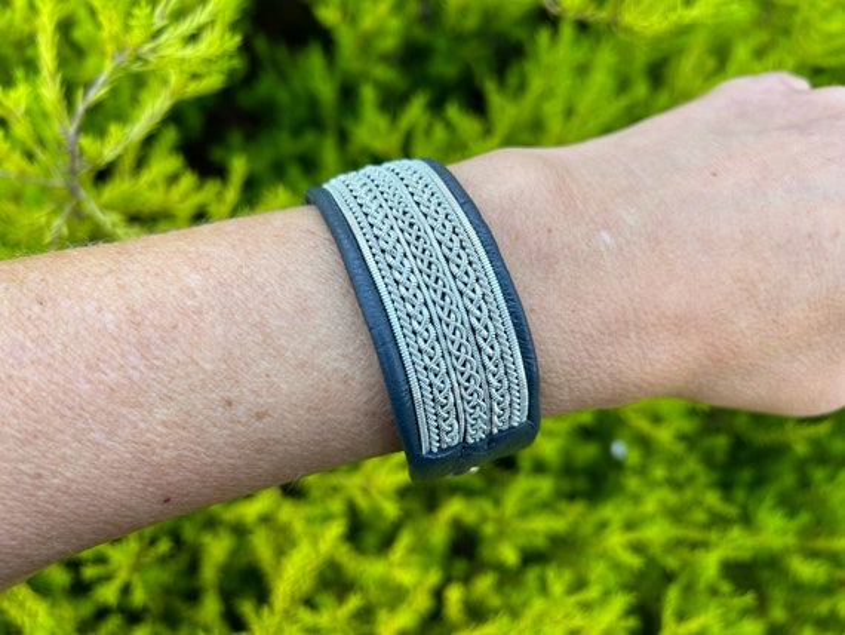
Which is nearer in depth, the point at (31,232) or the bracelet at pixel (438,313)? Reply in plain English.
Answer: Going with the bracelet at pixel (438,313).
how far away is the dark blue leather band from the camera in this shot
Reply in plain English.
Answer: Somewhere near 213 mm.
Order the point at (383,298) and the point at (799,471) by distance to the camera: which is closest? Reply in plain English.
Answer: The point at (383,298), it seems.
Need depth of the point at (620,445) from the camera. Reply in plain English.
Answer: Its depth is about 302 mm.
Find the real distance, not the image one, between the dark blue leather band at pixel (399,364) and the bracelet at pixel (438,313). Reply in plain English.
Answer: approx 12 mm
